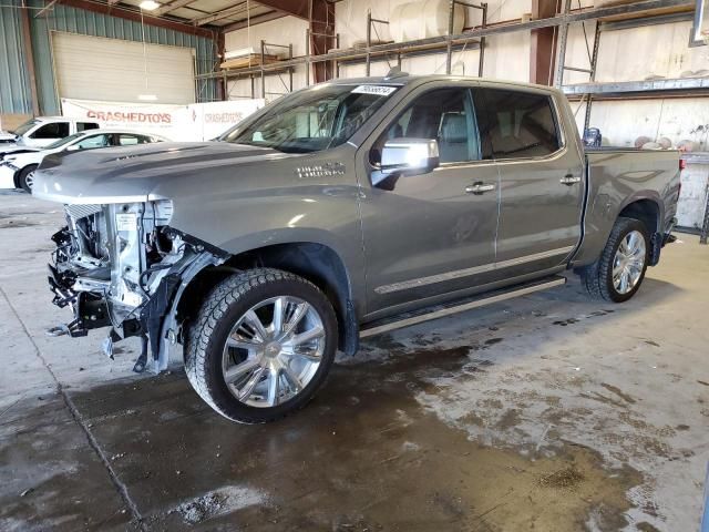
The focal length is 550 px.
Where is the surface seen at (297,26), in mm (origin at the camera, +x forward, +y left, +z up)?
(16422, 1698, 7140)

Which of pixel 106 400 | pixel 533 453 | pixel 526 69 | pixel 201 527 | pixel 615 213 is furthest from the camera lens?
pixel 526 69

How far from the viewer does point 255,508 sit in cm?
226

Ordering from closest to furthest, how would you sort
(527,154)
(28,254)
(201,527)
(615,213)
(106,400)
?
1. (201,527)
2. (106,400)
3. (527,154)
4. (615,213)
5. (28,254)

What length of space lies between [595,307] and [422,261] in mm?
2434

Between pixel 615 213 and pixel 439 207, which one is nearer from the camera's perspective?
pixel 439 207

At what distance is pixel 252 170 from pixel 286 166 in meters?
0.18

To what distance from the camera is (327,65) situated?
1538 centimetres

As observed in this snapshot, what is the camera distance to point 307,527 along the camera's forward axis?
216cm

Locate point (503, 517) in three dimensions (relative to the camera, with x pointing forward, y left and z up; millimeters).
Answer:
(2223, -600, -1011)

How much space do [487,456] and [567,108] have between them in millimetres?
2818

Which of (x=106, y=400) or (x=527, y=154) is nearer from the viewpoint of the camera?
(x=106, y=400)

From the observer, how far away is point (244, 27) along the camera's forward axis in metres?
19.1

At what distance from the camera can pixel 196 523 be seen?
7.11 ft

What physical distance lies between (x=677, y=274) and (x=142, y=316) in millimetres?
5896

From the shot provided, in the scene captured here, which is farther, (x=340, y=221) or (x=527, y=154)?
(x=527, y=154)

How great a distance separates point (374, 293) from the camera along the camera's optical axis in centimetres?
312

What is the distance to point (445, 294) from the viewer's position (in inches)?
139

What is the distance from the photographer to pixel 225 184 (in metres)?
2.54

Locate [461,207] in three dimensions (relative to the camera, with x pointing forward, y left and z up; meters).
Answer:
(3.36, -0.65, 0.35)

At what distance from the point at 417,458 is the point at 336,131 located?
1.81m

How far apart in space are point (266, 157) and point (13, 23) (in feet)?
58.4

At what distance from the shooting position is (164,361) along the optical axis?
267 cm
